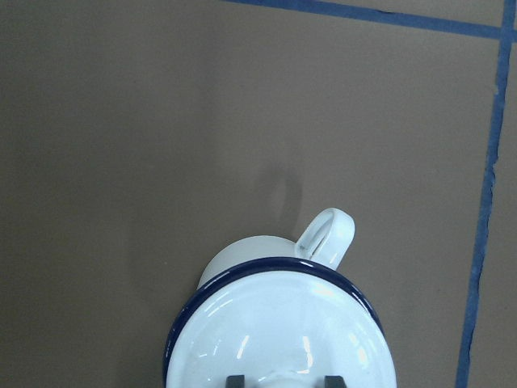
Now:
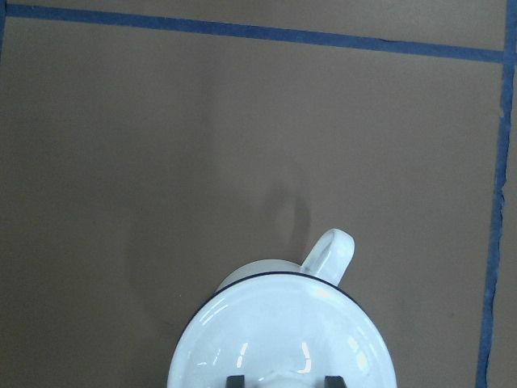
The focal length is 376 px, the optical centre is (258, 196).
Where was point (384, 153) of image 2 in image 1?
[378, 128]
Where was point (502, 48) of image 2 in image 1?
[499, 24]
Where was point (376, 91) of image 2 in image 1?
[372, 64]
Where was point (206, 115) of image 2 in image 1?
[197, 83]
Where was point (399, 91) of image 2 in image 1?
[395, 65]
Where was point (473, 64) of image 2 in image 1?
[470, 39]
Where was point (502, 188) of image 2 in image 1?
[493, 166]
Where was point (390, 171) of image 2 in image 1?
[383, 147]
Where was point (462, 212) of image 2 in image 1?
[453, 189]
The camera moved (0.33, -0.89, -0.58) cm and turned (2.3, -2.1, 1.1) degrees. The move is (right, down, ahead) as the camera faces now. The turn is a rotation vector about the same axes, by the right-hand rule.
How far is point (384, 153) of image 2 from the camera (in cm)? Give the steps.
Match in image 1: (378, 128)
Lens distortion: small
Without the rotation = (378, 128) rotated by (-2.3, 2.1, -1.1) degrees = (391, 140)
Shift in y = 140 - 153 = -13 px
Pixels from centre = 140 - 196 = -56 px
Depth = (focal length * move down - pixels from centre * move ahead) / shift = (376 * (-0.89) - (-56) * (-0.58)) / (-13) = (-334.64 - 32.48) / (-13) = -367.12 / (-13) = 28.2 cm
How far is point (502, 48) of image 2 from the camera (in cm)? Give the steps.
Match in image 1: (499, 24)
Lens distortion: small
Without the rotation = (499, 24) rotated by (-2.3, 2.1, -1.1) degrees = (511, 33)
Shift in y = 33 - 48 = -15 px
Pixels from centre = 33 - 196 = -163 px
Depth = (focal length * move down - pixels from centre * move ahead) / shift = (376 * (-0.89) - (-163) * (-0.58)) / (-15) = (-334.64 - 94.54) / (-15) = -429.18 / (-15) = 28.6 cm
